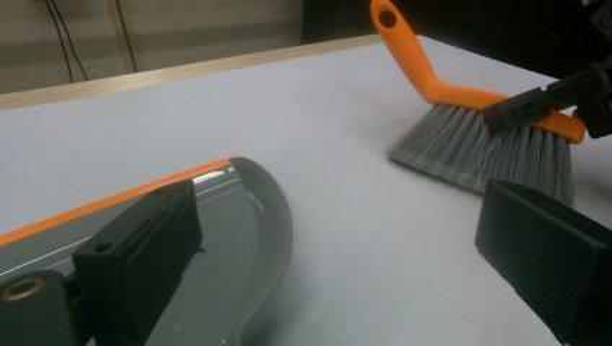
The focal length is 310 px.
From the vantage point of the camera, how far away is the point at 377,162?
11.16 inches

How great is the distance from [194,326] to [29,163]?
0.201 meters

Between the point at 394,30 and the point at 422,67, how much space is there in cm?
3.9

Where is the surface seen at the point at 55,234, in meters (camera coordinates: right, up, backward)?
(-0.151, -0.037, -0.187)

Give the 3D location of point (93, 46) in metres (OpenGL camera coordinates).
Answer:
(-0.803, 0.477, -1.169)

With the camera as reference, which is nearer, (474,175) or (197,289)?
(197,289)

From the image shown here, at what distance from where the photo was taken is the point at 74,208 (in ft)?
0.695

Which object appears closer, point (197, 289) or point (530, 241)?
point (530, 241)

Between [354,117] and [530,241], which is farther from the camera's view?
[354,117]

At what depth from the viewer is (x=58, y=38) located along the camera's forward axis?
1.078 meters

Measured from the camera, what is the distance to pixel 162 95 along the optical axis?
1.144ft

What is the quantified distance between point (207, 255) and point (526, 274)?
16.4 cm

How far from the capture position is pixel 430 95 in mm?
269

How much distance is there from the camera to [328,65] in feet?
1.534

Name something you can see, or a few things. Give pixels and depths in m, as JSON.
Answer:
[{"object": "brush", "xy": [468, 144], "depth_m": 0.257}, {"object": "dustpan", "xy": [238, 216], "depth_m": 0.217}]

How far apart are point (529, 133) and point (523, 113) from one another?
2.2 cm

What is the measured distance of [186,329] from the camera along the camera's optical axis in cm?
15.6

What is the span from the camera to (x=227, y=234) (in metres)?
0.205
